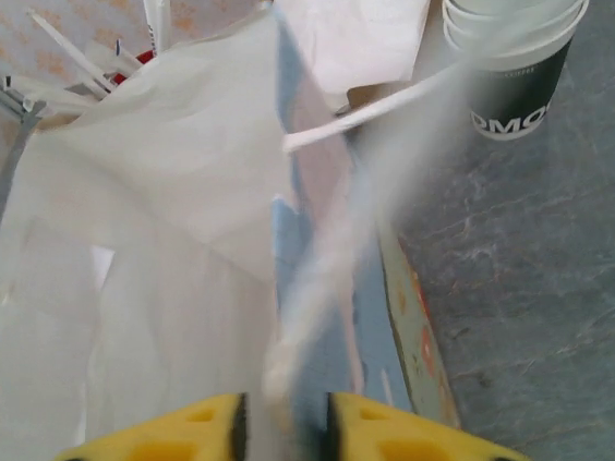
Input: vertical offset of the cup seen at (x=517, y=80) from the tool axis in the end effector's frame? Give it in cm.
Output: The up/down move of the end effector in its own frame that lines it up with the cup seen at (x=517, y=80) is 5.0 centimeters up.
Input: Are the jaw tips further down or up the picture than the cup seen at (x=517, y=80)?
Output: In the picture, the jaw tips appear further down.
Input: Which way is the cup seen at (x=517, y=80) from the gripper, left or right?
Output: From the hand's current position, the cup seen at (x=517, y=80) is to the right.
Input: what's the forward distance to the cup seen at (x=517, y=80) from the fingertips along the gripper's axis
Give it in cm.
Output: Moving straight along its axis, the tool tip reaches the level of the cup seen at (x=517, y=80) after 26.0 centimeters.
